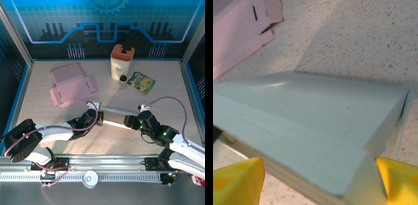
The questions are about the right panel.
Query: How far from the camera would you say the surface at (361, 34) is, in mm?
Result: Maybe 255 millimetres.
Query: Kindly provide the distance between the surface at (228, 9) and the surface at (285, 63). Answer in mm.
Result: Around 274 millimetres, point to point.
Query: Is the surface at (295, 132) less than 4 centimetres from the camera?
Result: Nope.
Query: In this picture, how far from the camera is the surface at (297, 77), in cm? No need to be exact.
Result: It's 26 centimetres away.
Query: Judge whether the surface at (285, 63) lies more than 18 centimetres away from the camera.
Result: Yep.
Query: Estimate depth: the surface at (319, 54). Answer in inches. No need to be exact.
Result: 11 inches, roughly.
